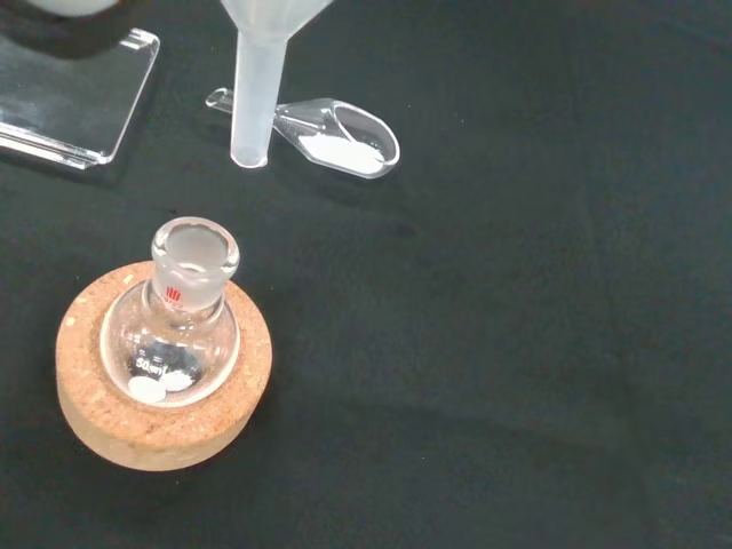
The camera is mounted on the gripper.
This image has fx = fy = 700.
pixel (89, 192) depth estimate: 13 in.
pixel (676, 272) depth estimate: 17 in.
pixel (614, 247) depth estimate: 17 in.
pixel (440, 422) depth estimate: 13 in.
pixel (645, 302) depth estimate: 16 in.
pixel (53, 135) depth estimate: 13 in.
